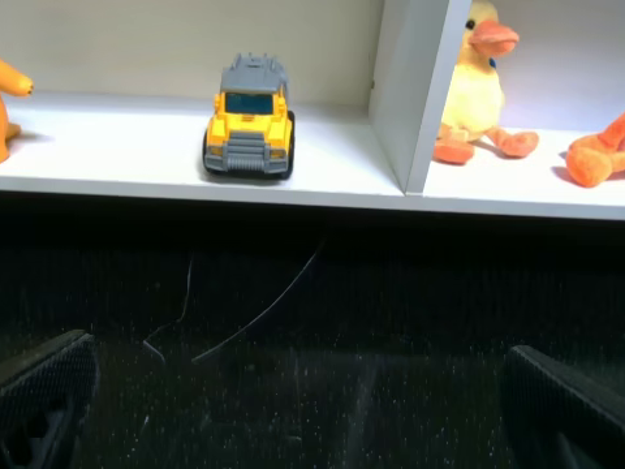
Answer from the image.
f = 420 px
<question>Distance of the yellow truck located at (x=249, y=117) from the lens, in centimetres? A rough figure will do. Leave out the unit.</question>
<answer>27</answer>
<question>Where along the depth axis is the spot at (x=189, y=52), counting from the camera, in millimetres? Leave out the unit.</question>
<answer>417</answer>
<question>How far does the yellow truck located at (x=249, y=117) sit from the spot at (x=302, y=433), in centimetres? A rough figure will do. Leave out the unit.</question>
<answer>19</answer>
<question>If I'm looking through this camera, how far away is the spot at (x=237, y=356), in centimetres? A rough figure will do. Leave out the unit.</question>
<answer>28</answer>
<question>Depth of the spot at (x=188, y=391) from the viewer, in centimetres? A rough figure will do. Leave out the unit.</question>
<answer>25</answer>
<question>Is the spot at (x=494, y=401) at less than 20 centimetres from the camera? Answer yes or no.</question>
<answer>no</answer>
